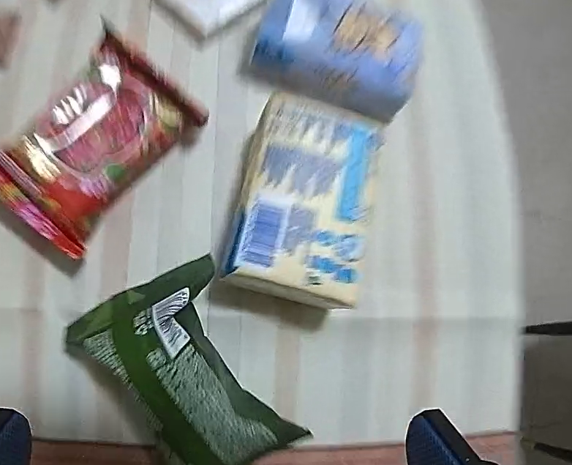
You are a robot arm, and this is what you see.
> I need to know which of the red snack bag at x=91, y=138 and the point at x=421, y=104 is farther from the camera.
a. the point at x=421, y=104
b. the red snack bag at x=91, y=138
a
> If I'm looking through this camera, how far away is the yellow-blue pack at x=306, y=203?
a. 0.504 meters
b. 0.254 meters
b
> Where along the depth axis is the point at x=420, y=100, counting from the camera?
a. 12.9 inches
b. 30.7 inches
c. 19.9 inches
a
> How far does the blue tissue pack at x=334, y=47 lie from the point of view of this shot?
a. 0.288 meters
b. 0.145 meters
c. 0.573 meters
a
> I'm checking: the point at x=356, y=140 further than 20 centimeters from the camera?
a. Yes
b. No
a
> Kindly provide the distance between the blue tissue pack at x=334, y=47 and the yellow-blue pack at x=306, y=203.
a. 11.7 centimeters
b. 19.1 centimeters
a
